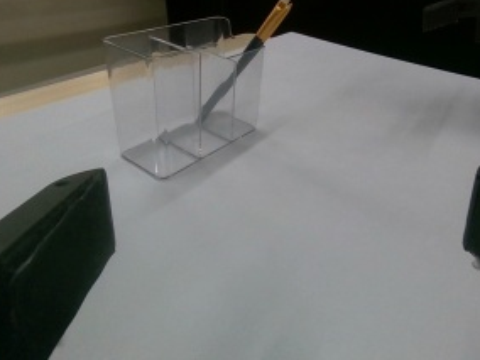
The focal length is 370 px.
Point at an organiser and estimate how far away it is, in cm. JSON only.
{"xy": [183, 68], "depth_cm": 26.1}
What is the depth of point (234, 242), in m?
0.243
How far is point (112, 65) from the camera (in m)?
0.269
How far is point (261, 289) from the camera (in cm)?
21.3
